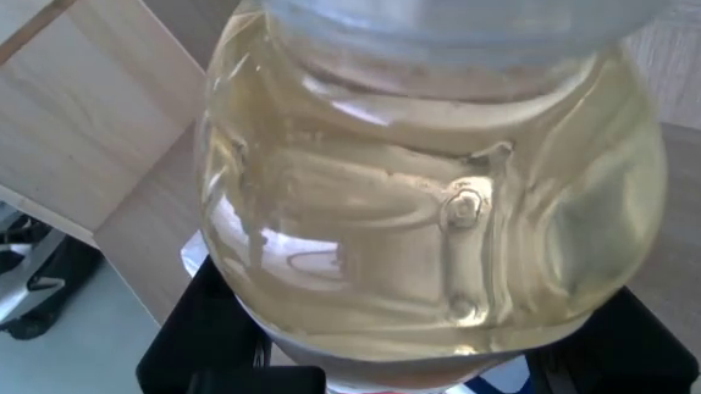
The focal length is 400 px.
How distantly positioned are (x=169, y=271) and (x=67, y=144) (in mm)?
255

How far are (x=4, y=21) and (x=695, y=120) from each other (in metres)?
0.78

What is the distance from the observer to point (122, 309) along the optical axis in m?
1.57

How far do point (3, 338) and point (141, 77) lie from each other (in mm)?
1794

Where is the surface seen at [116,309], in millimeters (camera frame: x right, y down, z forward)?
(-932, 448, 1579)

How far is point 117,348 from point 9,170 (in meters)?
1.17

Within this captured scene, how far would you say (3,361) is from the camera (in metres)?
1.64

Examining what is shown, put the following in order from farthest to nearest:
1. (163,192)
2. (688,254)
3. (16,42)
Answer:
(163,192) → (16,42) → (688,254)

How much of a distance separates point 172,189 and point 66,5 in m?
0.29

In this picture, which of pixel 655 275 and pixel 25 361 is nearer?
pixel 655 275

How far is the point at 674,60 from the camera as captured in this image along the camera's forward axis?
336 mm

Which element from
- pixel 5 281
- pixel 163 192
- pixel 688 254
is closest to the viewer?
pixel 688 254

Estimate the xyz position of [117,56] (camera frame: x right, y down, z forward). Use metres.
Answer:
(-0.349, -0.211, 0.593)

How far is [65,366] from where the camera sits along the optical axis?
1.51 m

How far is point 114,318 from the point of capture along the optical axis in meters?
1.56

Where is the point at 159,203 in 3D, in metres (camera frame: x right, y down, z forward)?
(-0.302, 0.010, 0.629)

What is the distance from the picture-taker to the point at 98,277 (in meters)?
1.72

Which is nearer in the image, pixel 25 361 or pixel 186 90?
pixel 186 90

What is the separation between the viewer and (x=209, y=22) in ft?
2.13

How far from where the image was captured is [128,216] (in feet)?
2.10

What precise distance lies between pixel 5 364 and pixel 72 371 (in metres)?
0.40

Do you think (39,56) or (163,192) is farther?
(163,192)

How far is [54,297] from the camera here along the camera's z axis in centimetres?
161.7
